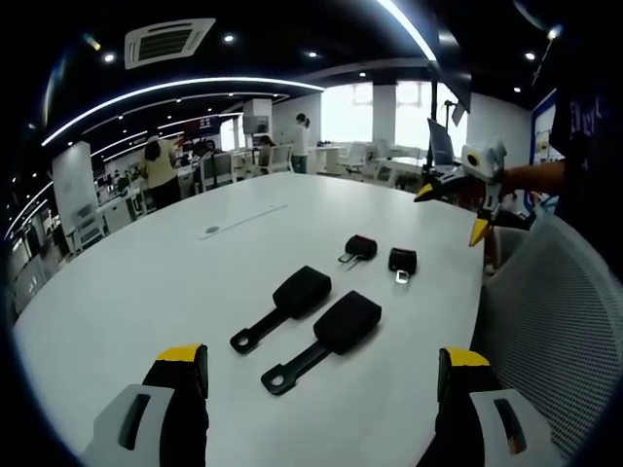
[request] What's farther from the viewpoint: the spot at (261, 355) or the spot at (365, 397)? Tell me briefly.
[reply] Probably the spot at (261, 355).
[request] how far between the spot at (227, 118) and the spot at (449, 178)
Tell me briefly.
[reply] The distance is about 691.4 centimetres.
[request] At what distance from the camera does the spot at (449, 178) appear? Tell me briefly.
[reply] That's 32.8 centimetres.
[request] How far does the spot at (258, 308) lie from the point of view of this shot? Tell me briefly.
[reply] Roughly 27.5 centimetres from the viewpoint.
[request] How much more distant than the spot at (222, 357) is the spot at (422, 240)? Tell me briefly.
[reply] About 22.8 centimetres further away.
